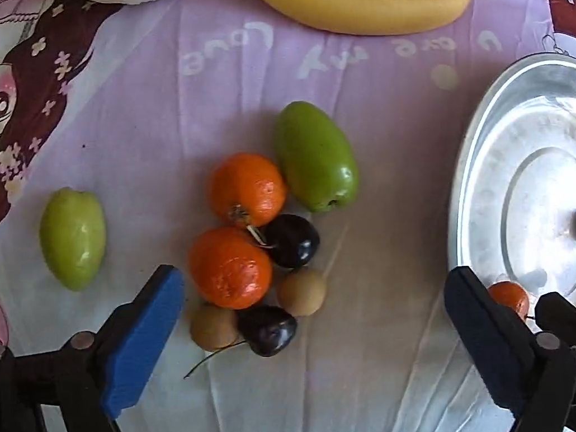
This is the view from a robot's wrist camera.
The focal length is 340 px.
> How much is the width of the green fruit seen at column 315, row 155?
The width of the green fruit seen at column 315, row 155 is 1.4 inches.
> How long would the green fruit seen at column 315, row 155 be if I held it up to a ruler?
Measured along its longest side, the green fruit seen at column 315, row 155 is about 2.2 inches.
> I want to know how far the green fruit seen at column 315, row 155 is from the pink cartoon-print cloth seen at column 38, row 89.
The vector from the green fruit seen at column 315, row 155 to the pink cartoon-print cloth seen at column 38, row 89 has a length of 7.4 inches.
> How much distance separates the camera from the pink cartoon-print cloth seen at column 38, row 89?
The range from the camera to the pink cartoon-print cloth seen at column 38, row 89 is 6.6 inches.
